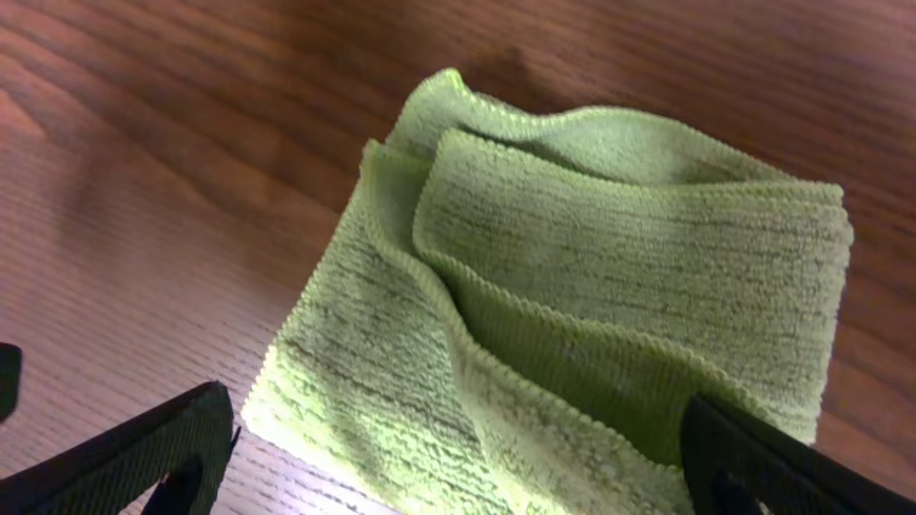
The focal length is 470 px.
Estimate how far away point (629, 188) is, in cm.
14.3
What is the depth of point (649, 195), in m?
0.142
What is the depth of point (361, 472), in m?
0.141
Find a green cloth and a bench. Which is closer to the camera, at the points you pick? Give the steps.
Green cloth: at (616, 286), depth ≈ 14.0 cm
Bench: at (172, 116), depth ≈ 17.7 cm
Depths: 14.0 < 17.7
Closer to the camera: green cloth
